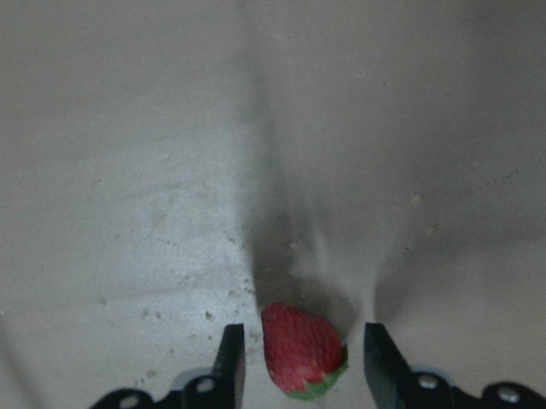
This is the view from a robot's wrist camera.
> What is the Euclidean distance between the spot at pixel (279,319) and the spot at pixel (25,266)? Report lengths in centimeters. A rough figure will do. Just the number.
12
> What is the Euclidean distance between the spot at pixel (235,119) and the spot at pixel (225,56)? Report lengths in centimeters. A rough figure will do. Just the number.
2
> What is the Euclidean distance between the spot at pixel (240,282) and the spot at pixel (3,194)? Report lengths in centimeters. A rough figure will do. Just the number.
11
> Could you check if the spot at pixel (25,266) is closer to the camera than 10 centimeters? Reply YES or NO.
NO
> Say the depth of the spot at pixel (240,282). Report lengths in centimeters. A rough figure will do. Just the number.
17
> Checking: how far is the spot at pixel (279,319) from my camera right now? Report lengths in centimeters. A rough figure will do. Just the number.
16
